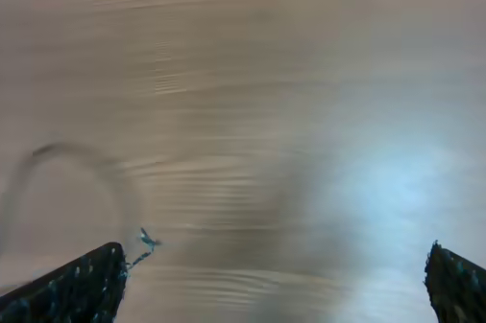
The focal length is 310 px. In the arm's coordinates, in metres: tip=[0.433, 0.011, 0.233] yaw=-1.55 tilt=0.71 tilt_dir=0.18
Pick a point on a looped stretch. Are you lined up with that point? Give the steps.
Looped stretch: at (102, 165)
Spot straight below the gripper: (308, 237)
Error right in the image ≈ -0.250 m
Error up in the image ≈ 0.081 m
Image right, in the arm's axes = (cos(yaw), sin(yaw)) = (cos(-1.55), sin(-1.55)) = (0.021, -1.000)
Image up, in the arm's axes = (-sin(yaw), cos(yaw)) = (1.000, 0.021)
Move = error right × image right + error up × image up = -0.250 × (0.021, -1.000) + 0.081 × (1.000, 0.021) = (0.076, 0.252) m
New position = tip + move = (0.433, 0.011) + (0.076, 0.252) = (0.509, 0.263) m
Distance to move = √(0.076² + 0.252²) = 0.263 m
Lined up (within 0.02 m)? 0.263 ≥ 0.02, so no
